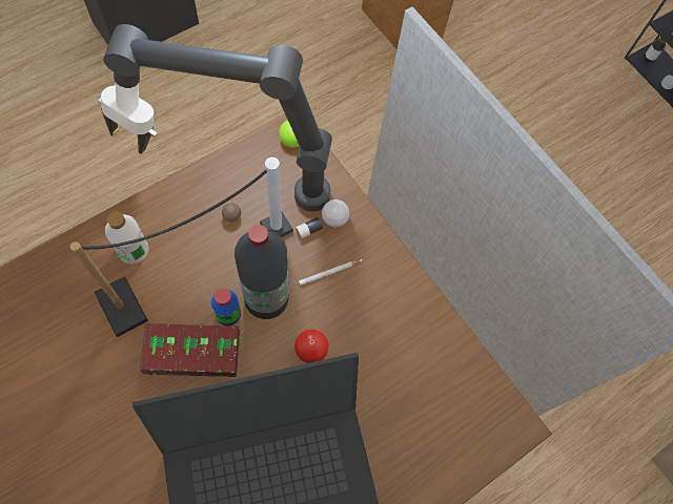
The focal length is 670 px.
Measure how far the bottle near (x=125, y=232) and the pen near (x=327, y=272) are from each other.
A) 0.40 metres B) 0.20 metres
A
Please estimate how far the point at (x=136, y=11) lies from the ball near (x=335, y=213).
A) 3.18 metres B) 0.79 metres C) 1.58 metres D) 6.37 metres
C
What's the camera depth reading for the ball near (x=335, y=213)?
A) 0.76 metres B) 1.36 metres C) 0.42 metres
B
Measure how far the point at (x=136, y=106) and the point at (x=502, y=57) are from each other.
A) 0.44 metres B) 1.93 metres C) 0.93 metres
B
